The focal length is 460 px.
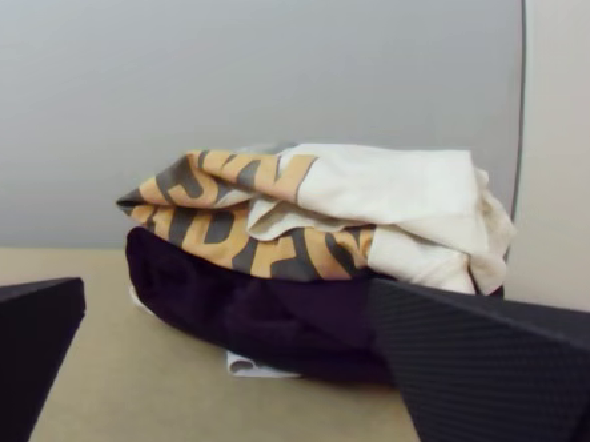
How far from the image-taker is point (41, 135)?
596mm

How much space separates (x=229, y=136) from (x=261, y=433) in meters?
0.47

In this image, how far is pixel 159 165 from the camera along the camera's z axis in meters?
0.65

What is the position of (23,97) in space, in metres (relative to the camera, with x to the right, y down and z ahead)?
(-0.399, -0.178, 0.573)

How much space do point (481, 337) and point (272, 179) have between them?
0.27 metres

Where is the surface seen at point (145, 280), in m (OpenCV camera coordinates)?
(-0.127, 0.053, 0.379)

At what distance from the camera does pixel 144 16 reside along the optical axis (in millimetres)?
576

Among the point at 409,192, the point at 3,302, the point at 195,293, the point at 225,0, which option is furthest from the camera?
the point at 225,0

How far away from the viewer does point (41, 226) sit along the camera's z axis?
635 millimetres

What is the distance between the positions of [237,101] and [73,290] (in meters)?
0.58

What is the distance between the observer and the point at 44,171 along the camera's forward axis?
612mm

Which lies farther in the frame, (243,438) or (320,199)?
(320,199)

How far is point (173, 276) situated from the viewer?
14.48 inches

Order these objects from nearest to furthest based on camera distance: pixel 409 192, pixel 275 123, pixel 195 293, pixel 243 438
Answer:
pixel 243 438 < pixel 409 192 < pixel 195 293 < pixel 275 123

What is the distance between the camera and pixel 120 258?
0.52 metres

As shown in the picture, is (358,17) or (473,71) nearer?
(358,17)

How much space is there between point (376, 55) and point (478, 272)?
46.8 centimetres

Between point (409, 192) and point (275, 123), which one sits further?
point (275, 123)

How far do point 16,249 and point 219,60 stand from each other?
1.260 feet

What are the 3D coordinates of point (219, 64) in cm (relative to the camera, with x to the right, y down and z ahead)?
(-10.5, -22.3, 61.9)

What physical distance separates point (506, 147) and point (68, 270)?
2.365 ft

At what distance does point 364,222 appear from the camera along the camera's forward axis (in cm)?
30.7

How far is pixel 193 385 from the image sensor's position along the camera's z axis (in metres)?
0.31
